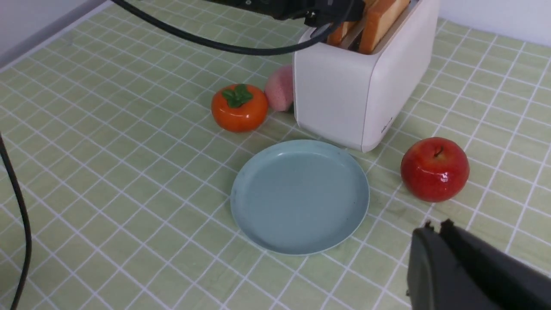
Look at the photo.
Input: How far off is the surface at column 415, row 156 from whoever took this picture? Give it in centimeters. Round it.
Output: It's roughly 49 cm from the lens.
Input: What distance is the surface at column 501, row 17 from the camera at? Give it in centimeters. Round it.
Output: Roughly 71 cm from the viewpoint.
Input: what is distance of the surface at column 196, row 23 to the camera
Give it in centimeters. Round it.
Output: Its depth is about 87 cm.
